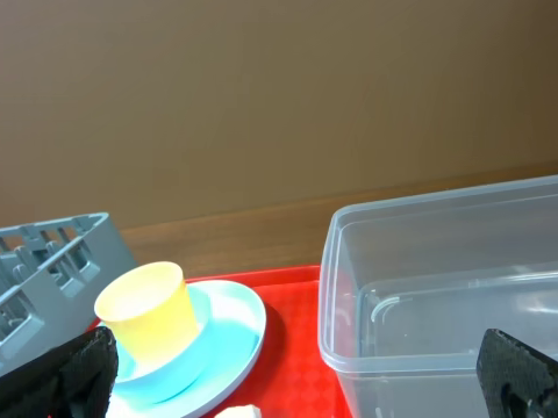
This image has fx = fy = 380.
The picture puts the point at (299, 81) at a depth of 50.2 cm.
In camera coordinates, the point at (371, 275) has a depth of 36.2 cm.
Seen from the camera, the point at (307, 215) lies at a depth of 56.1 cm.
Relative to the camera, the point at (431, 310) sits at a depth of 33.0 cm.
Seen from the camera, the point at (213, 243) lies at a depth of 55.5 cm.
